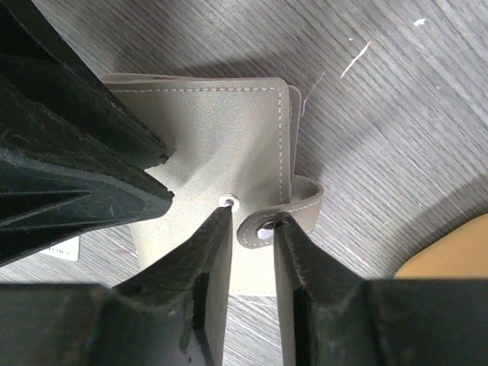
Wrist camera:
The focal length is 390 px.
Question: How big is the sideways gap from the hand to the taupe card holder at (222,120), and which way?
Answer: left by 1.0cm

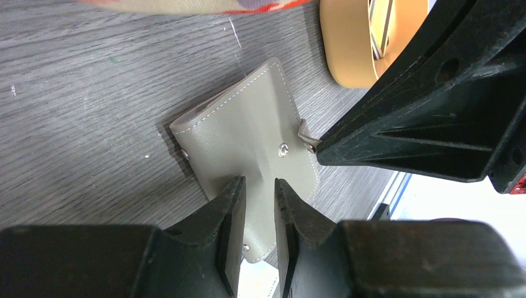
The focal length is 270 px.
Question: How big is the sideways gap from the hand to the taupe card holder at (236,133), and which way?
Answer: left by 1.1cm

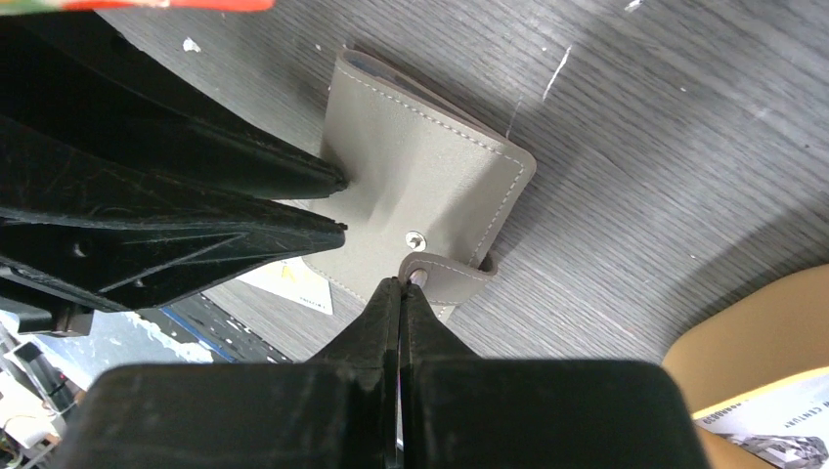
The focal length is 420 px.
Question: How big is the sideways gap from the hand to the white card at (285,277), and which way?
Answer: left by 7.0cm

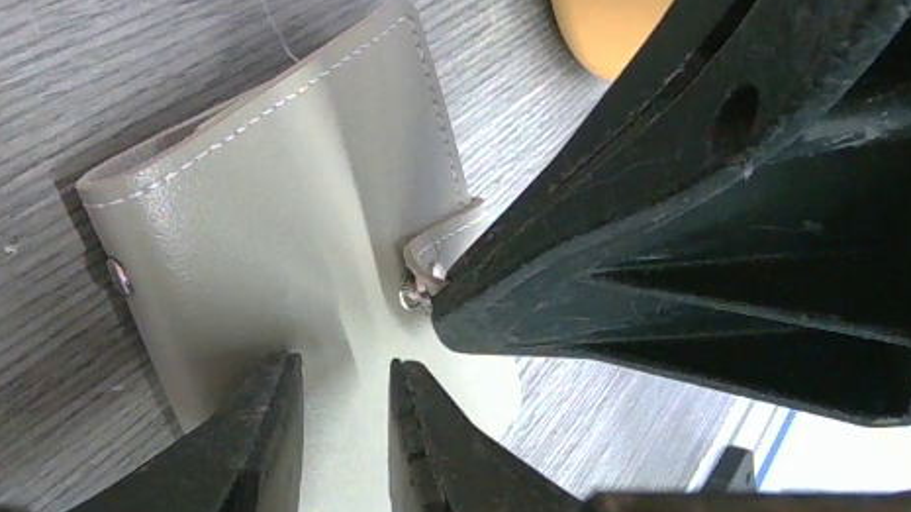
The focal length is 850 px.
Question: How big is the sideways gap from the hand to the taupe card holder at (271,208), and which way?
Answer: left by 1.1cm

